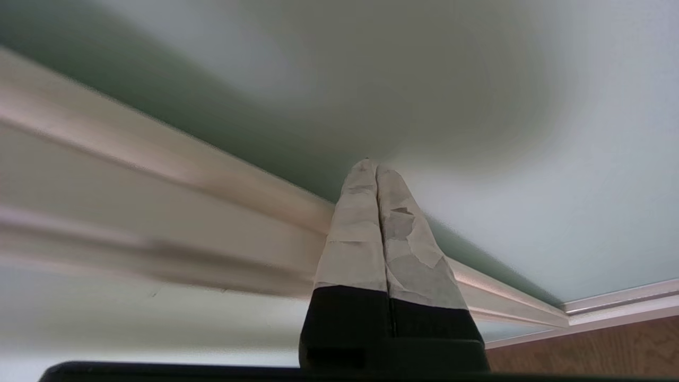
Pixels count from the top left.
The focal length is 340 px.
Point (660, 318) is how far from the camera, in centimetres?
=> 64.4 centimetres.
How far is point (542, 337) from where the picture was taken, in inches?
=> 29.5 inches, roughly.
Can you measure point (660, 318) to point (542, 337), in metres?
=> About 0.209 metres.
